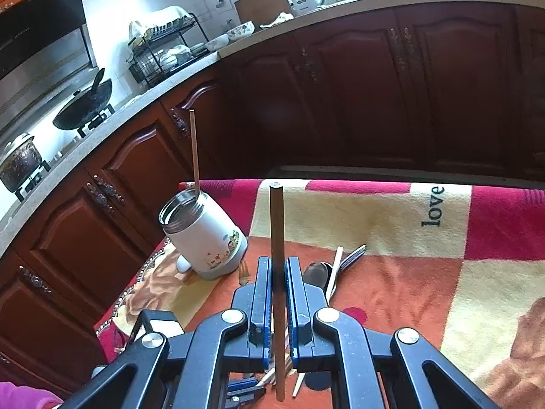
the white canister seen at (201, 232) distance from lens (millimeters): 361
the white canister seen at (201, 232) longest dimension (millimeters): 153
